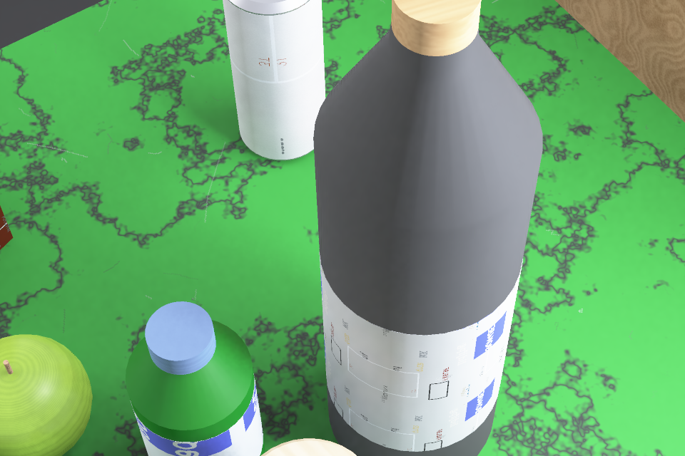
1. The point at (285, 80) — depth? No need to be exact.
72 cm
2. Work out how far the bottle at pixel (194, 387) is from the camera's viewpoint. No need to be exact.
58 cm
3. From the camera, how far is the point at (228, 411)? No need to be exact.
60 cm
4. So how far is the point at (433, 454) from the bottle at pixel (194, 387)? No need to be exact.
13 cm
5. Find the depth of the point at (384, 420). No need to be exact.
62 cm
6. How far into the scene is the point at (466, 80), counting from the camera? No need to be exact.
45 cm
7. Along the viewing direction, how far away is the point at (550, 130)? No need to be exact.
80 cm
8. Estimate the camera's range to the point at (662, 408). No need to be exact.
69 cm
